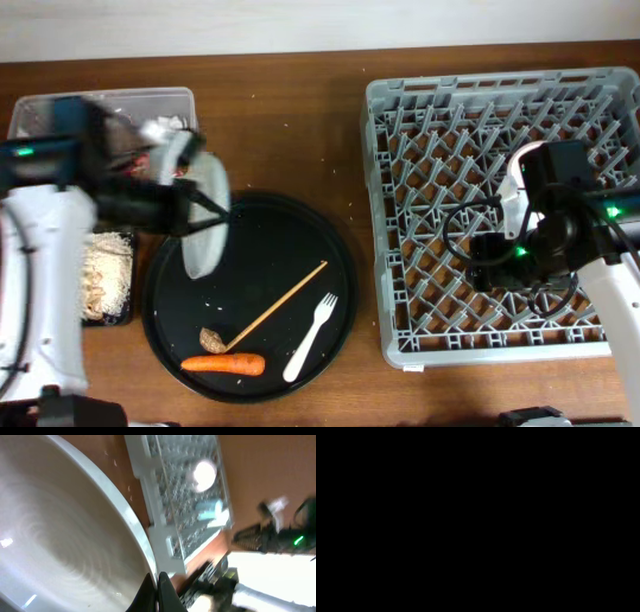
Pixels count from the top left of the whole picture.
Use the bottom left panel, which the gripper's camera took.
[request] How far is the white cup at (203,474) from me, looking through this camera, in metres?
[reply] 0.578
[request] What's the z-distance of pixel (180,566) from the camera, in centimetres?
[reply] 43.5
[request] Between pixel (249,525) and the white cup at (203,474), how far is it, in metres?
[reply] 0.501
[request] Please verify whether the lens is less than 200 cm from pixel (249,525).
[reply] Yes.
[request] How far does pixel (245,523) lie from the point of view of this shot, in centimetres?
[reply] 89.7
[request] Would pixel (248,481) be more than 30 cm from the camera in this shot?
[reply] Yes.
